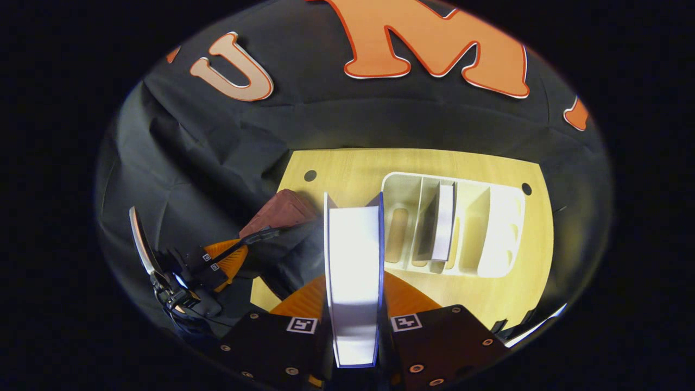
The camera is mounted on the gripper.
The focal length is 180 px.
Is point [393, 147] more than 900 mm from where the picture was taken? (Y/N)
N
Point [278, 140] — depth? No need to be exact.
Its depth is about 653 mm.
Tell me which of point [316, 175] and point [476, 298] sits nearer to the lens.
Point [476, 298] is closest.
Tell which is farther away: point [238, 177] or point [414, 207].
Point [238, 177] is deeper.
Give me the range from the camera to point [397, 227]. No need to be exact.
I'd estimate 499 mm.
